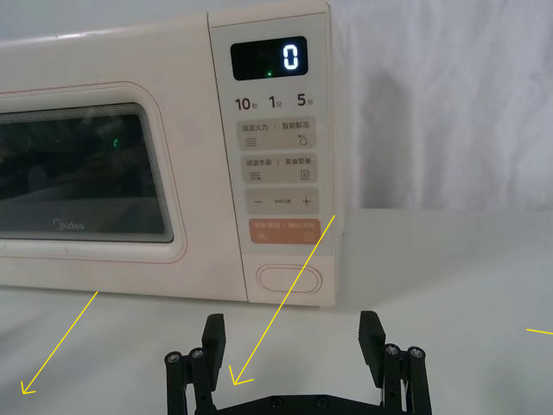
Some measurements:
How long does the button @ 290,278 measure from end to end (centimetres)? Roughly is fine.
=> 6
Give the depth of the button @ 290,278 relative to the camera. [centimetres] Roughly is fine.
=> 29
